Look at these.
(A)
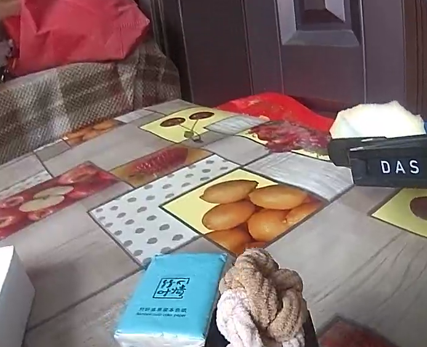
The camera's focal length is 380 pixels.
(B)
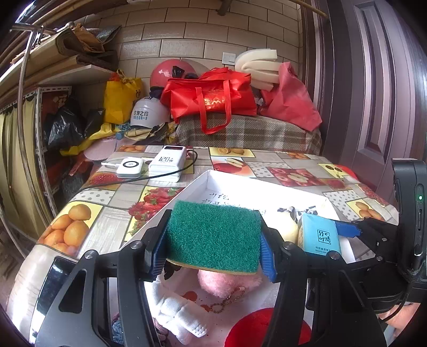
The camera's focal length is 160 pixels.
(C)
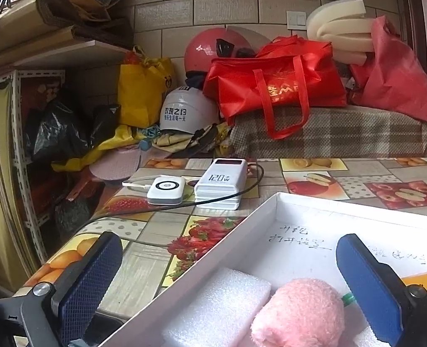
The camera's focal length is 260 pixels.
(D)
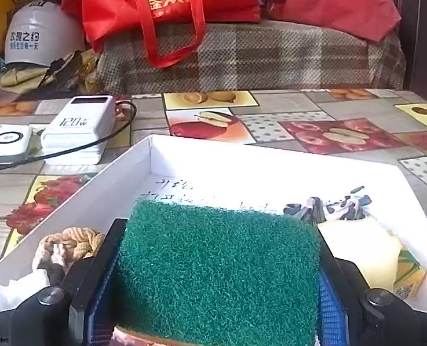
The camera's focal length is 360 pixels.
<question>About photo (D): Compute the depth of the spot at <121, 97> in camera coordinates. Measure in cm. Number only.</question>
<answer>59.7</answer>
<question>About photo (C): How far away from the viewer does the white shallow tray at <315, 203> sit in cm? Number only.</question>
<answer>31.3</answer>
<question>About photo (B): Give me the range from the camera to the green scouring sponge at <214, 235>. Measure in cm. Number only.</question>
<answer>9.3</answer>
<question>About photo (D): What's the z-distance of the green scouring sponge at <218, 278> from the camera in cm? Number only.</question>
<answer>9.3</answer>
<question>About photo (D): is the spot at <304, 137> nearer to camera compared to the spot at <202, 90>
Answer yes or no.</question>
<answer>Yes</answer>
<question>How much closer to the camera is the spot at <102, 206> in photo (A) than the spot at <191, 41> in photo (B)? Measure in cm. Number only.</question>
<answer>39.6</answer>
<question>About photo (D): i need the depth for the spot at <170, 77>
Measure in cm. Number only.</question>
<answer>72.5</answer>
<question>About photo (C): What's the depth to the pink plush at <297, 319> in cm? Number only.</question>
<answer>13.6</answer>
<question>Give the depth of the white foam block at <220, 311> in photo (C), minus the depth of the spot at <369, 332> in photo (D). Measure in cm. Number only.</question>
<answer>10.7</answer>
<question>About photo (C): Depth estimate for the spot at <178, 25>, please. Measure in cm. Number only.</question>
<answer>95.7</answer>
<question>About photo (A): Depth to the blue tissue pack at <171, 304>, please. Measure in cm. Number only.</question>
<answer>18.7</answer>
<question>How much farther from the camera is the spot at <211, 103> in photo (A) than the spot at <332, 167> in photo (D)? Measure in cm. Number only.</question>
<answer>57.5</answer>
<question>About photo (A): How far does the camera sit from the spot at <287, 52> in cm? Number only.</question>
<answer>81.0</answer>
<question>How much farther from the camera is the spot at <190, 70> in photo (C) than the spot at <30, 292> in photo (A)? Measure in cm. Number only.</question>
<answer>57.4</answer>
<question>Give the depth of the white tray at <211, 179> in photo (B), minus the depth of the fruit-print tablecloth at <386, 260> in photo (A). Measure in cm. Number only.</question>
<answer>8.6</answer>
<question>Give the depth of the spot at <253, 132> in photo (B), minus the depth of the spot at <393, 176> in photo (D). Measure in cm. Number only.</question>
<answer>40.1</answer>
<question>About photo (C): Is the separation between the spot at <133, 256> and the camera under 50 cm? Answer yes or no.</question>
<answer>Yes</answer>
